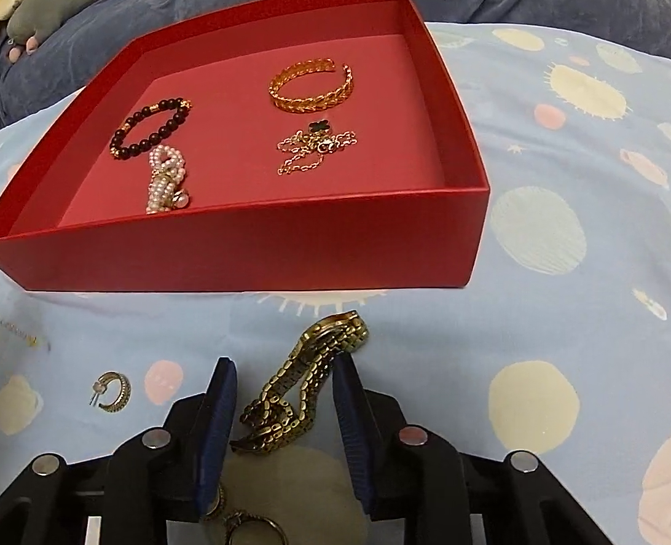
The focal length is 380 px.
depth diff the surface at (388, 158) - the surface at (251, 274): 4.2 centimeters.
closer: the surface at (232, 185) or the surface at (207, 77): The surface at (232, 185).
Euclidean distance the surface at (80, 334) to the surface at (388, 158): 17.1 centimeters.
far object the surface at (292, 366) vs the surface at (80, 334): The surface at (80, 334).
estimated depth of the surface at (123, 209): 19.2 centimeters.
